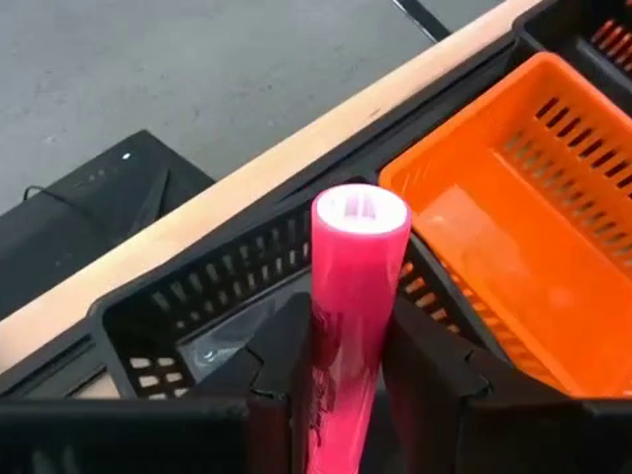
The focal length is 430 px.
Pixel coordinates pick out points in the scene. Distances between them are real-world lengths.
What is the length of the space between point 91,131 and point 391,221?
4.144 feet

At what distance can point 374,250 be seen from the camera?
74 millimetres

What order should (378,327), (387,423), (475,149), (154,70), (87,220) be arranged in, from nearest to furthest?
(378,327) → (387,423) → (475,149) → (87,220) → (154,70)

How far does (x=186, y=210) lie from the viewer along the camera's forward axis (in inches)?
7.89

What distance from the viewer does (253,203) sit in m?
0.19

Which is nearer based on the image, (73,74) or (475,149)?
(475,149)

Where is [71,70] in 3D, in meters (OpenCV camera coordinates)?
(-0.697, -0.475, 1.199)

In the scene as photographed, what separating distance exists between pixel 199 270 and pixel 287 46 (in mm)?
1308

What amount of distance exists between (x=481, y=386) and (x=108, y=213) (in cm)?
56.7

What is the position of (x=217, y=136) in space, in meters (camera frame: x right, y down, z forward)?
(-0.271, -0.278, 1.174)

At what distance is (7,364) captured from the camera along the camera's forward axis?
0.539 ft

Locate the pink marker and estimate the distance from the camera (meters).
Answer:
(349, 310), 0.082 meters

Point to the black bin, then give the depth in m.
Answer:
[195, 323], 0.174 m

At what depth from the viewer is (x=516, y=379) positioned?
64 millimetres

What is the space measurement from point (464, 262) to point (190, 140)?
107.3 cm

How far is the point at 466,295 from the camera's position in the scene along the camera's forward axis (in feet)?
0.53

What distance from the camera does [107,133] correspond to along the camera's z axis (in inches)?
44.90

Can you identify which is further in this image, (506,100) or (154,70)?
(154,70)

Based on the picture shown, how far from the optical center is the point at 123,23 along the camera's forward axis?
127.6 centimetres
